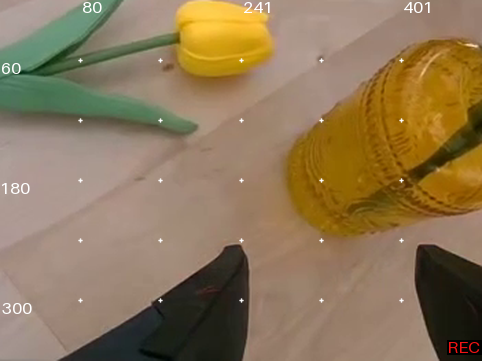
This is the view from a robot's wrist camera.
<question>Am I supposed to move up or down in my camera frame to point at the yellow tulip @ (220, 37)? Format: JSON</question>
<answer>{"answer": "up"}</answer>
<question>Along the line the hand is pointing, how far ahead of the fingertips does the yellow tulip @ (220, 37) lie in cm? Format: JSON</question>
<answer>{"answer_cm": 11.1}</answer>
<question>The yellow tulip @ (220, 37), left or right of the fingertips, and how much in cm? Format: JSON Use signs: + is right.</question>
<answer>{"right_cm": -4.1}</answer>
